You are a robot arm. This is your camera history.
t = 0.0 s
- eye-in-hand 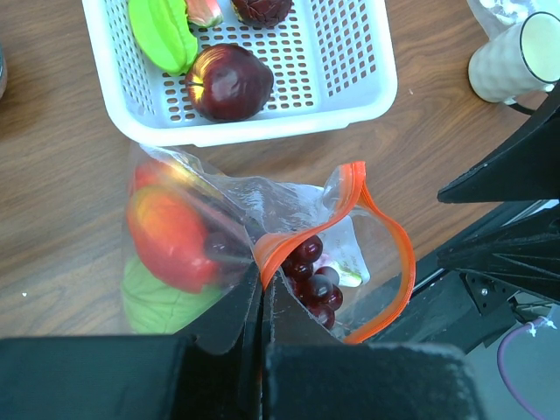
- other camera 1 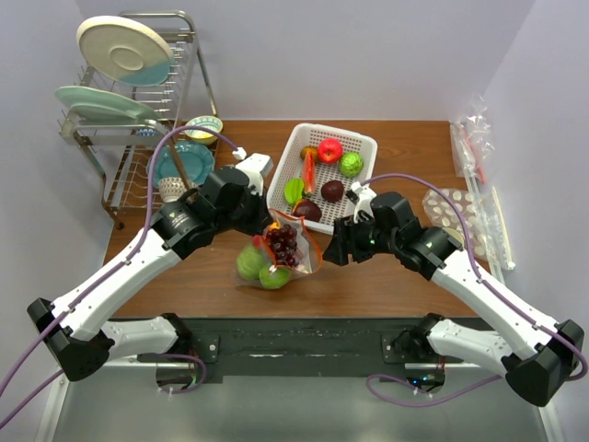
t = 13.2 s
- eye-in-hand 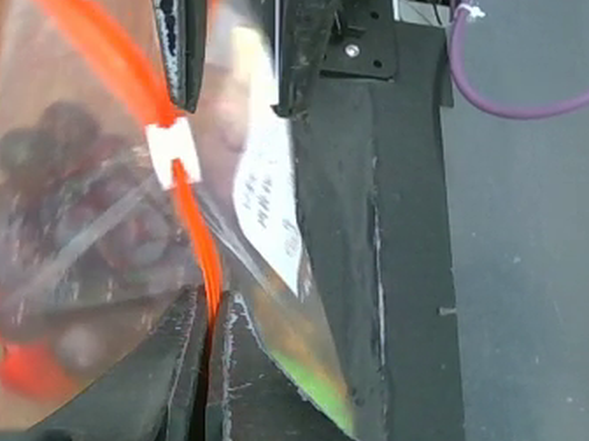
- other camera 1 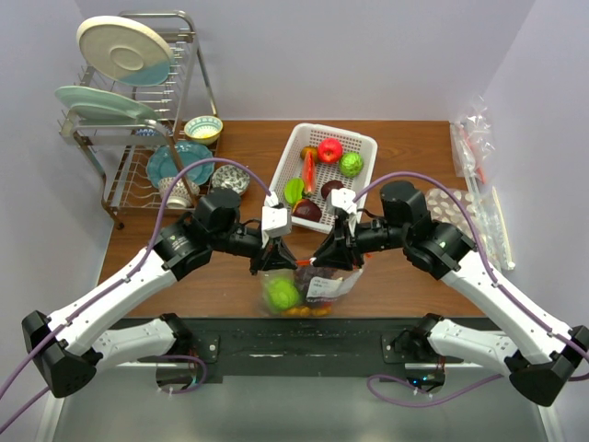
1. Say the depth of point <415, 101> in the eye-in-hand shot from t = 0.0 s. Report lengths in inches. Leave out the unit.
18.2
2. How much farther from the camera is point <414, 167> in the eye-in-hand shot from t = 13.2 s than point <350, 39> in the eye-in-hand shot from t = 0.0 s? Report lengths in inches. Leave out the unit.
3.8
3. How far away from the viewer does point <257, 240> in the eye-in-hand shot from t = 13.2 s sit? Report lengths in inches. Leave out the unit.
8.2
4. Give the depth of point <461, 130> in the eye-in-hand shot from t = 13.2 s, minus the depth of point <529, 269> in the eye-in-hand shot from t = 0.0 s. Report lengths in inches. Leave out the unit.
10.9
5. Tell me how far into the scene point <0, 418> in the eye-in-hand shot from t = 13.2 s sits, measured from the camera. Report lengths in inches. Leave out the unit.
13.7
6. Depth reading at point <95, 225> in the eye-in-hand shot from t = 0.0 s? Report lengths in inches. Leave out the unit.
13.7
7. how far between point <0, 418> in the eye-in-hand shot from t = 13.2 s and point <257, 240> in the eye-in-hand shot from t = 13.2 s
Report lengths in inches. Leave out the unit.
8.7
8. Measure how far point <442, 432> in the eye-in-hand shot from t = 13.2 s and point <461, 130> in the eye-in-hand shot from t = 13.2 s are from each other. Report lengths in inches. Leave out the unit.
7.9
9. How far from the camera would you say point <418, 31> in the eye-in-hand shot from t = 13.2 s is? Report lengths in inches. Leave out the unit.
19.6
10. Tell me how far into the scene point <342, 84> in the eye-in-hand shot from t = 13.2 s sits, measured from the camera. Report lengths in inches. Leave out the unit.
18.3
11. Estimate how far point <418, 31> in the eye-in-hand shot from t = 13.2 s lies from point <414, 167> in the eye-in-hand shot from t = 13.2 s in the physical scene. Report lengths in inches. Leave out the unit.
4.3
